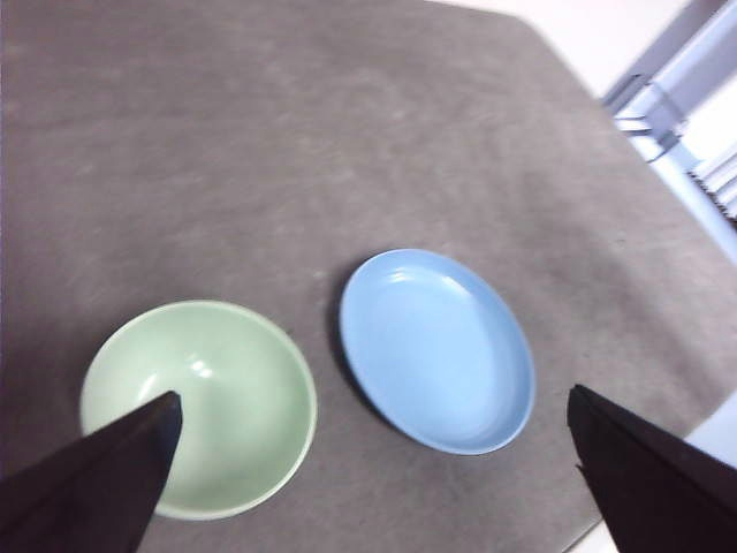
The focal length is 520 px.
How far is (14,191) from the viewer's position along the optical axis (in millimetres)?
392

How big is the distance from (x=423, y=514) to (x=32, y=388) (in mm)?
283

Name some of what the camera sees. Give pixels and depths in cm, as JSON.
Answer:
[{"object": "bowl", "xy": [198, 406], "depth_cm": 36.4}, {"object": "plate", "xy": [439, 349], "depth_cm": 49.0}]

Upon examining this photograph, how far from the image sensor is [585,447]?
112 millimetres

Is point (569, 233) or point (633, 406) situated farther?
point (569, 233)

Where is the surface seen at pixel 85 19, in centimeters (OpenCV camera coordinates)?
(-29.0, -25.7, 52.2)

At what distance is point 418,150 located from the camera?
0.658m

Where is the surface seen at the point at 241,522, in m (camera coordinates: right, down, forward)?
(-0.089, 0.162, 0.346)

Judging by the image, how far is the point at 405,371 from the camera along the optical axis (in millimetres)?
457

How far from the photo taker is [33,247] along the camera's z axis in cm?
37.7

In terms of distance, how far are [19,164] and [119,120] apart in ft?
0.316

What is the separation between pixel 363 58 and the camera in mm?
718

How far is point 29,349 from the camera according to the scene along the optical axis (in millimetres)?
341

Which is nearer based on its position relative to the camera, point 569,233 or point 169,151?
point 169,151

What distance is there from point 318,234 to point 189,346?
0.595 ft

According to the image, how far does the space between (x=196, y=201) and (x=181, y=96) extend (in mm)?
133

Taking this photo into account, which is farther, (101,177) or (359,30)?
(359,30)

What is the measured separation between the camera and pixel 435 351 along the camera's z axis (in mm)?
486
